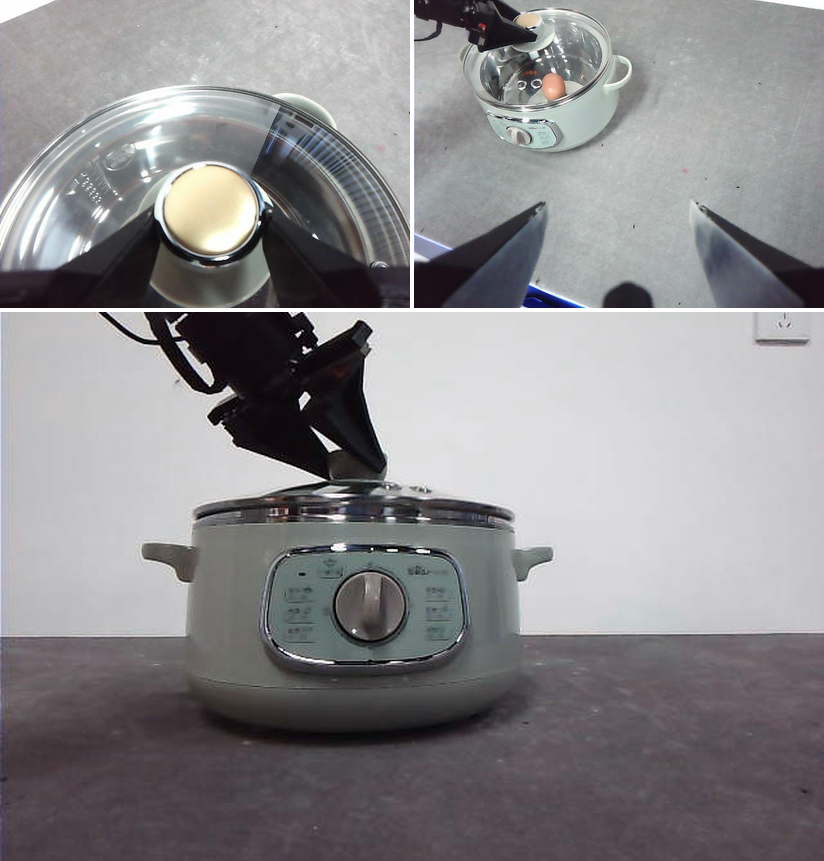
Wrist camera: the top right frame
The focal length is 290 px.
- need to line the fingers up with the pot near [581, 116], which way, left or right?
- Left.
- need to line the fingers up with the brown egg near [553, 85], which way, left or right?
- Left.
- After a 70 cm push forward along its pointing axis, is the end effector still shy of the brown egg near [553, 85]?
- Nope.
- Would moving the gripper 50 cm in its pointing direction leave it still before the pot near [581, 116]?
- Nope.
